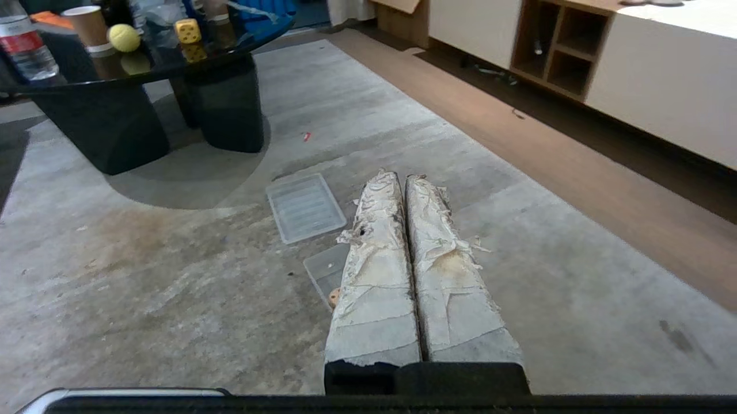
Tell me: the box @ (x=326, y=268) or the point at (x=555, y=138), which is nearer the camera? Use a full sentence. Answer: Of the point at (x=555, y=138) and the box @ (x=326, y=268), the one nearer the lens is the box @ (x=326, y=268).
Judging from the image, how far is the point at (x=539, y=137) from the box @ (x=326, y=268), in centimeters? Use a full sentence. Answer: The real-world distance between the point at (x=539, y=137) and the box @ (x=326, y=268) is approximately 96.0 centimeters.
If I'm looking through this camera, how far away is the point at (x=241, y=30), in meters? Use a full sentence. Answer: The camera sees the point at (x=241, y=30) at a depth of 1.061 meters.
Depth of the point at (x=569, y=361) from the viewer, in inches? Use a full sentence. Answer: Seen from the camera, the point at (x=569, y=361) lies at a depth of 29.4 inches.
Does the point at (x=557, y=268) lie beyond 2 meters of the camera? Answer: no
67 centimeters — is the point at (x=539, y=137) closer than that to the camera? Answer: no
